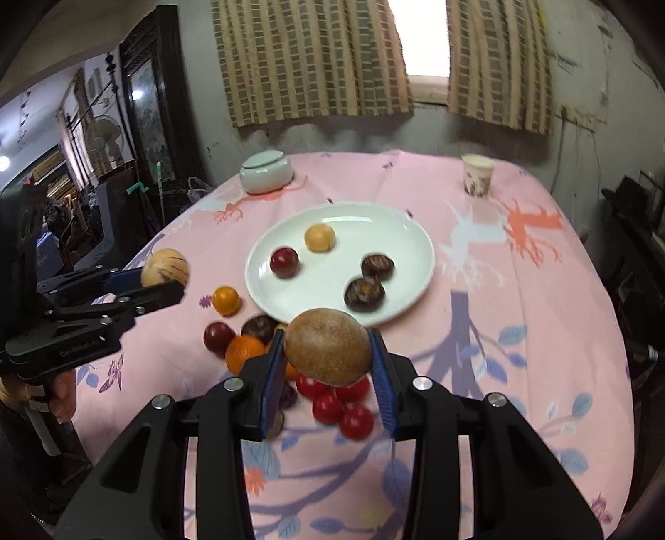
Prompt: I'd like the distance from the camera to the point at (403, 264). Use cm.
Response: About 33.9 cm from the camera.

Prompt: what is distance of the point at (371, 301) to the camera
Use cm.
Response: Close to 27.7 cm.

Prompt: The point at (119, 245) is how far from the camera (cm)?
Response: About 145.4 cm from the camera.

Prompt: What's the straight distance from the point at (167, 180) over to the point at (309, 413) (cm)?
Response: Looks like 173.9 cm.

Prompt: Where along the depth axis is the point at (167, 180), counting from the camera (cm)?
Response: That's 137.7 cm.

Prompt: How far off is the point at (272, 133) from whoever took this picture (cm)?
Response: That's 121.5 cm.

Prompt: How far off is the point at (309, 413) from whoever took this picture (cm)?
Response: The camera is 21.6 cm from the point at (309, 413).

